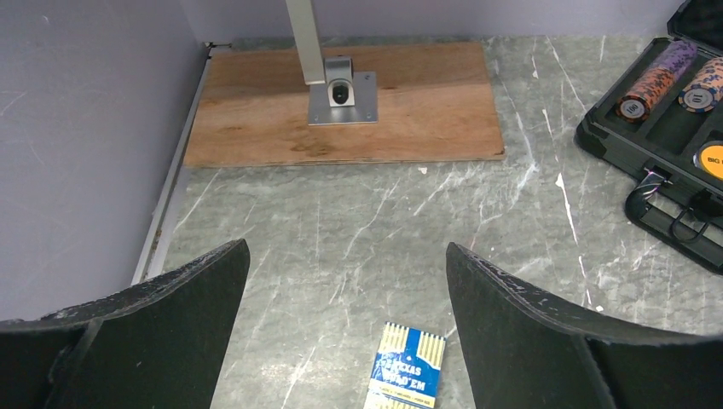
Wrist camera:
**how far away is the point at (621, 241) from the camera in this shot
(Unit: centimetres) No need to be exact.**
roughly 44 cm

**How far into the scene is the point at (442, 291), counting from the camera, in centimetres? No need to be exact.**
roughly 42 cm

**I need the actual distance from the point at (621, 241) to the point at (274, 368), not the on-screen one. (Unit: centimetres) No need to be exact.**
roughly 43 cm

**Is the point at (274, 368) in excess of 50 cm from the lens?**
no

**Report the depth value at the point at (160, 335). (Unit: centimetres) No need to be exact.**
roughly 9 cm

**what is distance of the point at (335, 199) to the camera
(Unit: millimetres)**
roughly 483 mm

